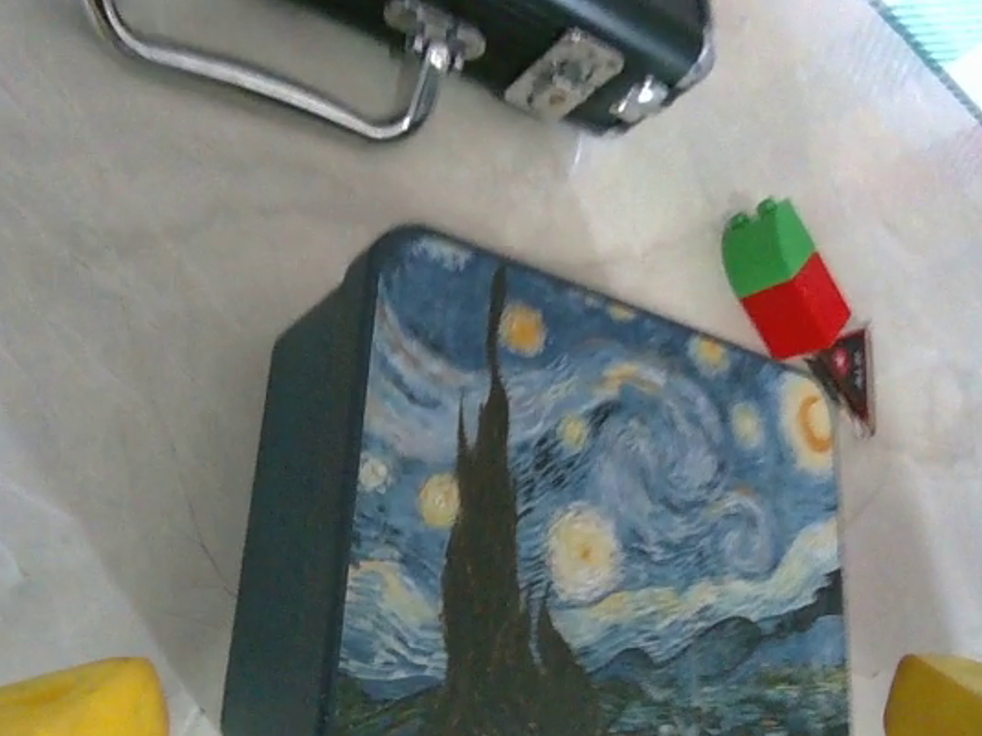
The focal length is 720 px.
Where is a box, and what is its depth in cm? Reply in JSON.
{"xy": [586, 568], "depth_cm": 17.2}
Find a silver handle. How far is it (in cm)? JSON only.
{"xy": [256, 85], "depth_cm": 21.4}
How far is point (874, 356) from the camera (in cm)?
42.8
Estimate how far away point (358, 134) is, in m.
0.237
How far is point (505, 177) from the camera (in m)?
0.280
